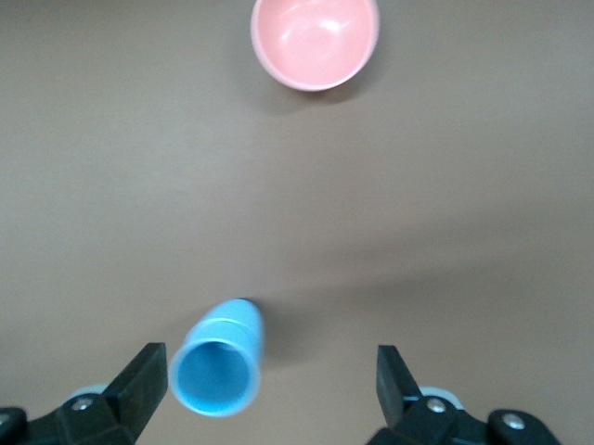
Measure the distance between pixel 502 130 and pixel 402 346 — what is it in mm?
314

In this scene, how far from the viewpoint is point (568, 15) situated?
17.29 inches

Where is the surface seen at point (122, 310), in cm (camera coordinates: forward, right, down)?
(48.7, -24.2, 11.8)

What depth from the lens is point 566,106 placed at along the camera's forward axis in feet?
1.483

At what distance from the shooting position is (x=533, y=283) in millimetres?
480

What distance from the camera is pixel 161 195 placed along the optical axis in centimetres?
46.8

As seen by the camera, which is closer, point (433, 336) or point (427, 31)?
point (427, 31)

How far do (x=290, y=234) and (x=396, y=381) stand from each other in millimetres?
359

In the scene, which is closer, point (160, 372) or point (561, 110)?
point (160, 372)

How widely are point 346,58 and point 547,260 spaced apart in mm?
371

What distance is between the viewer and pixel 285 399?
19.73 inches

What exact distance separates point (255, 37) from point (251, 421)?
0.498 m

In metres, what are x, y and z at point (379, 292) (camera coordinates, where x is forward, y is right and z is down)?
(0.482, 0.107, 0.092)

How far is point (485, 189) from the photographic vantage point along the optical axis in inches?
18.31

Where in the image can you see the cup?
(218, 370)

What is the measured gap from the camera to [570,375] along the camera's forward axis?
0.496 metres

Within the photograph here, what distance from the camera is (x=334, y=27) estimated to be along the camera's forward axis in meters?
0.431

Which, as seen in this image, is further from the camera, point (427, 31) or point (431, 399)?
point (427, 31)
